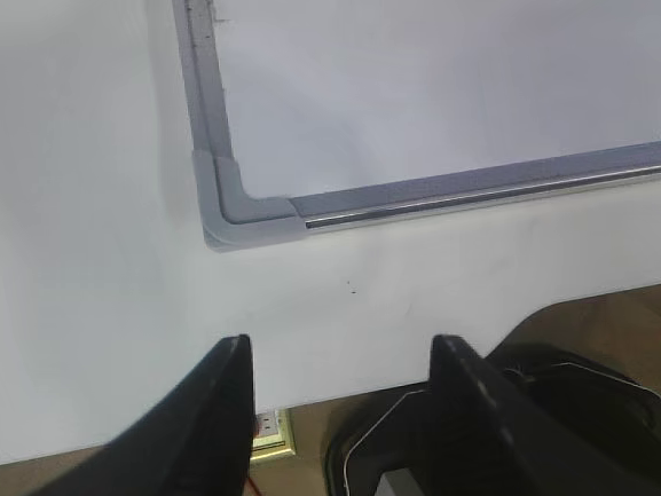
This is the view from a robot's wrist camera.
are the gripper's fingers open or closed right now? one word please open
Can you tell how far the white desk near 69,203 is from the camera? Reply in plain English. I'd say 10.4 in.
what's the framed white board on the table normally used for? it's normally used for writing or drawing on with markers that can be wiped off.
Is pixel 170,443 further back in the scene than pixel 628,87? No
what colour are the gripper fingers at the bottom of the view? black
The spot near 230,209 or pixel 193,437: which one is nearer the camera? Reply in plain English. Pixel 193,437 is nearer.
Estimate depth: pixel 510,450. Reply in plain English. Close to 3.0 in.
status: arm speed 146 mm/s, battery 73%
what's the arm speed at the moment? 146 mm/s
